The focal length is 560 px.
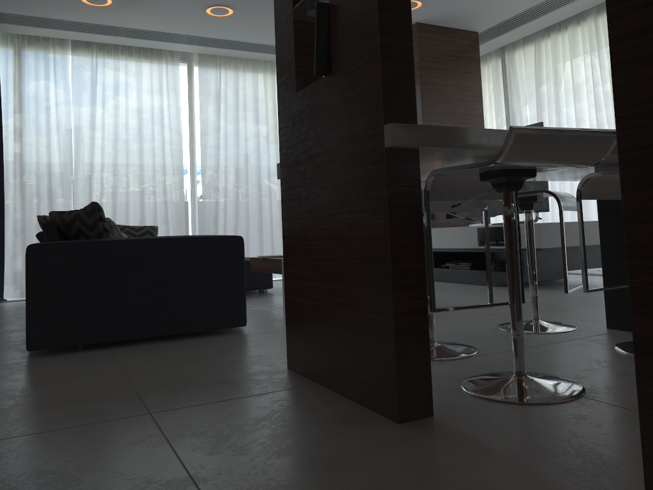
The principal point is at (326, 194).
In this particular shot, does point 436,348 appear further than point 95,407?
Yes

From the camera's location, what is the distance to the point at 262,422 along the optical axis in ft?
4.82

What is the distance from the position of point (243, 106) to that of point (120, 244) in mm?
4033

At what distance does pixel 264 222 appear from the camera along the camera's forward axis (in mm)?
6515

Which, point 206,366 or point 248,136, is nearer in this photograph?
point 206,366

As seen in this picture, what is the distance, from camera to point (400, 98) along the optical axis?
150 centimetres

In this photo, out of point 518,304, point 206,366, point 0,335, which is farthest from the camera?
point 0,335

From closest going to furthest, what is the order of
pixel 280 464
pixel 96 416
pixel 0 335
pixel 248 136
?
1. pixel 280 464
2. pixel 96 416
3. pixel 0 335
4. pixel 248 136

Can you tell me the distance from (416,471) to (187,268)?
1.88 metres

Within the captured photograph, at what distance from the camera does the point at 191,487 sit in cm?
110

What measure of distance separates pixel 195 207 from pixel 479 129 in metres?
5.07

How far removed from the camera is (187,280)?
278 centimetres

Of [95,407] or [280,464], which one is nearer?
[280,464]

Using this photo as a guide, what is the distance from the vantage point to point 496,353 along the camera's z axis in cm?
217

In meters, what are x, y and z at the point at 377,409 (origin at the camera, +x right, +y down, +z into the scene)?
(0.14, 0.57, 1.50)

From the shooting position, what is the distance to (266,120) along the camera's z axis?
658 centimetres

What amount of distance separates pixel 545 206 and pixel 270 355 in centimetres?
287

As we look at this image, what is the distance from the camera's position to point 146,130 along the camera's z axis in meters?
6.07

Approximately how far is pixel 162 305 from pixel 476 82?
14.1 feet

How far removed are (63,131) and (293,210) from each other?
178 inches

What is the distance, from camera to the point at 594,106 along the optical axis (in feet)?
18.2

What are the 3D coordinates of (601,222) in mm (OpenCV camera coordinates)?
(1268, 128, 2601)

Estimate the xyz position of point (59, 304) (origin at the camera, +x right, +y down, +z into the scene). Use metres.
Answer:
(-1.19, 0.49, 2.52)
